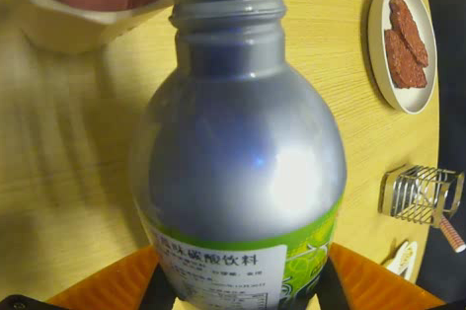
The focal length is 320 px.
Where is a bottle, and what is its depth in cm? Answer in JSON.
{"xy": [236, 157], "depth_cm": 7.2}
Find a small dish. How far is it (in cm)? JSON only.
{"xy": [407, 98], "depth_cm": 39.9}
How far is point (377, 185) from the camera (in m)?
0.400
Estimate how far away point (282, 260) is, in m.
0.083
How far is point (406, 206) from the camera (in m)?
0.399
